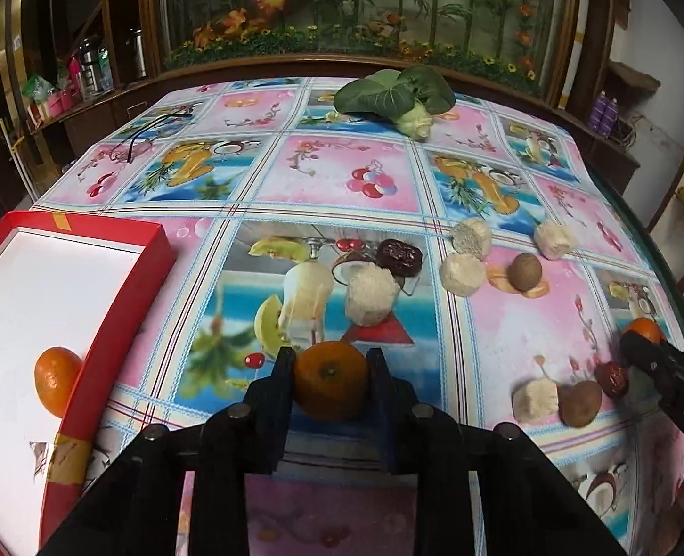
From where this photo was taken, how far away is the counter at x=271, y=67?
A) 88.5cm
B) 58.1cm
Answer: A
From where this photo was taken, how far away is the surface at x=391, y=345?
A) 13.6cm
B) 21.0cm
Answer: A
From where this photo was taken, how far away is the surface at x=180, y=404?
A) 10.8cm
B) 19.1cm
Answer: A
